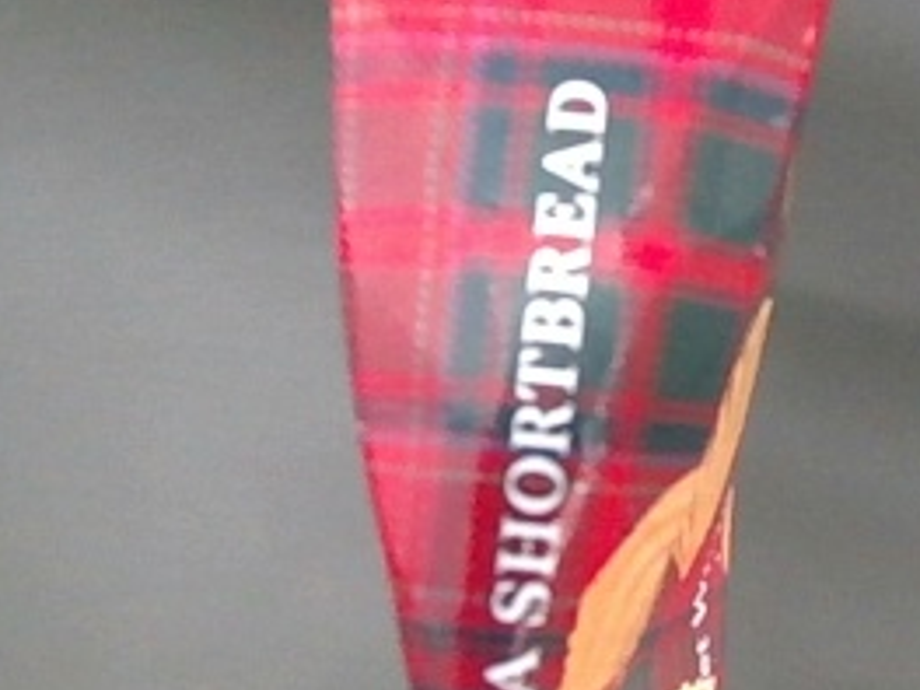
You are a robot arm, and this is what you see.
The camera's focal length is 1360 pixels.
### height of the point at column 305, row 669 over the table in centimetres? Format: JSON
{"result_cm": 0.0}

